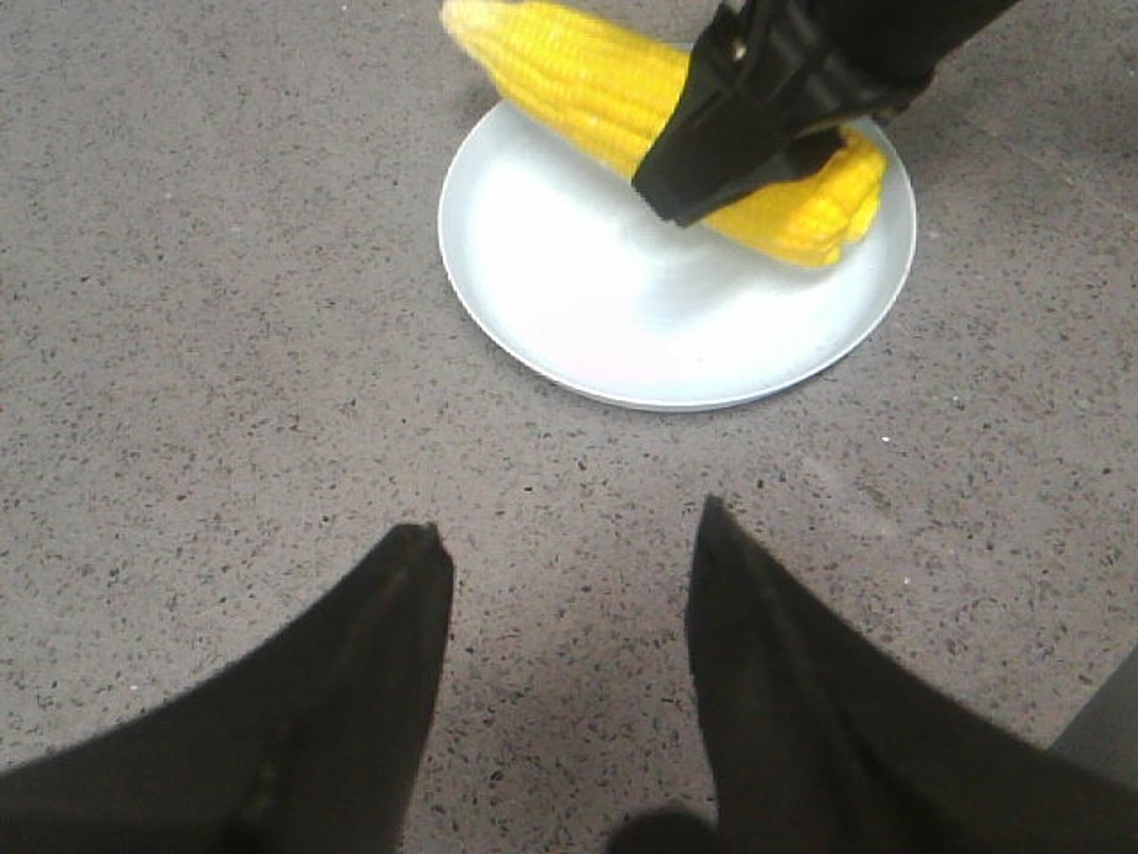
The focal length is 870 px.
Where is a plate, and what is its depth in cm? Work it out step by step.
Position in the image: (642, 312)
Edge pixels: (442, 248), (907, 273)
Apparent size = √((907 − 442)² + (273 − 248)²) = 466 px
Physical size ≈ 17.3 cm
Distance = focal length × physical size / apparent size = 870 × 17.3 / 466 = 32.3 cm
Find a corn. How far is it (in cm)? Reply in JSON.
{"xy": [601, 84], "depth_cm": 32.7}
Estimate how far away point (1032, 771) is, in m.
0.067
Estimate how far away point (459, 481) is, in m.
0.307
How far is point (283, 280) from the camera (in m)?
0.359
